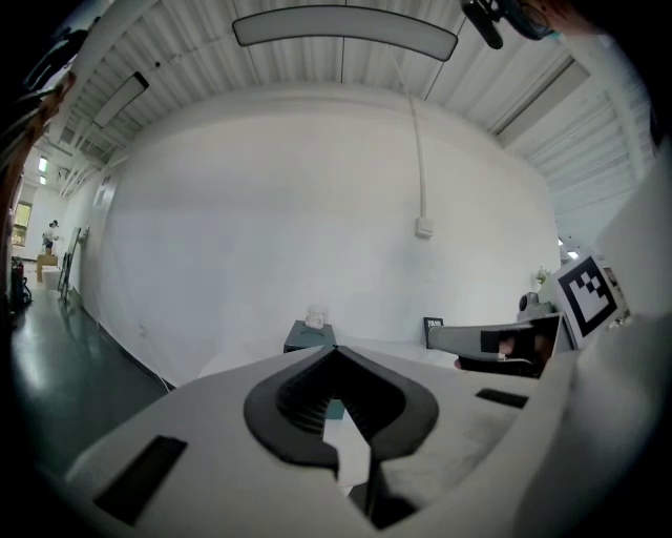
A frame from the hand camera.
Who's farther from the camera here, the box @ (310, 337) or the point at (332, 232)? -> point at (332, 232)
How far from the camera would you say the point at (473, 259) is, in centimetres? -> 74.6
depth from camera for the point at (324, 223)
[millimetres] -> 719
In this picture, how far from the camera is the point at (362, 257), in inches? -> 28.2
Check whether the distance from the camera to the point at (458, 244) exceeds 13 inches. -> yes
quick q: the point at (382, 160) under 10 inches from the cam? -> no
